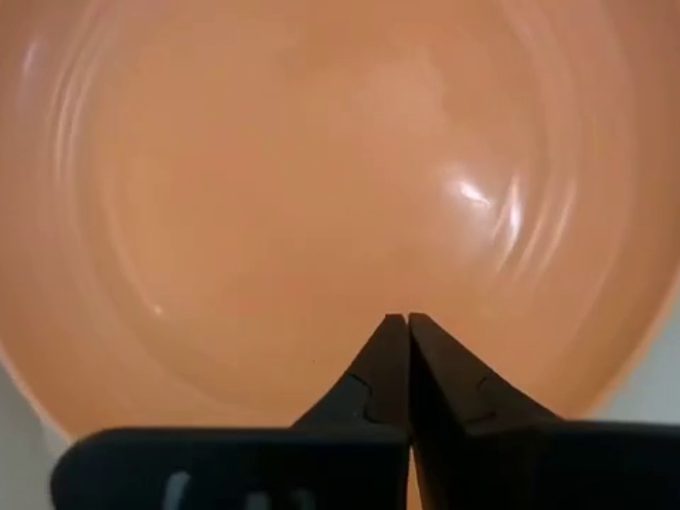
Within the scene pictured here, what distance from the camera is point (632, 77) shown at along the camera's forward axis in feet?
0.479

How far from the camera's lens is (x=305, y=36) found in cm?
16.7

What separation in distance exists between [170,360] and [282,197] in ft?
0.229

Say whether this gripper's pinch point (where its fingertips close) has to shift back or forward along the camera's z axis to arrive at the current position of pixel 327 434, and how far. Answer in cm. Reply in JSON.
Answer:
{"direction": "back", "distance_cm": 7.2}

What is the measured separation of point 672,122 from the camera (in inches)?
5.56

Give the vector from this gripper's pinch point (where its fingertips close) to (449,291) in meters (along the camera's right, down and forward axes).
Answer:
(0.023, -0.007, 0.045)

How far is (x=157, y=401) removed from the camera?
159 millimetres

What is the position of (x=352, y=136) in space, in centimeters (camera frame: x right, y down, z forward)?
(0.4, -4.1, 16.3)

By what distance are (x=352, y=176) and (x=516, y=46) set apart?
0.235ft

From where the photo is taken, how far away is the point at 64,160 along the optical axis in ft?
0.580

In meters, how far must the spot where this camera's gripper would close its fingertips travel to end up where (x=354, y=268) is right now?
0.054

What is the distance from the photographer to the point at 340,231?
0.161m

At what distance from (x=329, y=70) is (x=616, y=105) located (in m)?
0.097

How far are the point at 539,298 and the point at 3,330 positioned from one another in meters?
0.178

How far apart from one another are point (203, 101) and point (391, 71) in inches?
2.74

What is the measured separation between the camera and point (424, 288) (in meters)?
0.155

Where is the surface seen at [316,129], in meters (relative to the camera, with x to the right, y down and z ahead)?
(-0.008, -0.044, 0.165)

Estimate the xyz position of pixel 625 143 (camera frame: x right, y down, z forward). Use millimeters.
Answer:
(92, -36, 147)

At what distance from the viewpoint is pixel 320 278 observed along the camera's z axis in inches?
6.35

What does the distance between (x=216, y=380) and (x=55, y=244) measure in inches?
3.06

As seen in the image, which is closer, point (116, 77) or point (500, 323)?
point (500, 323)

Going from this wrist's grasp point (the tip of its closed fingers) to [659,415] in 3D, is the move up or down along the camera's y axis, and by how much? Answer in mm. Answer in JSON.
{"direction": "down", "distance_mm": 32}

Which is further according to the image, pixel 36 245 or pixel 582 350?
pixel 36 245

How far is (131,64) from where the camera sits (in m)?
0.177
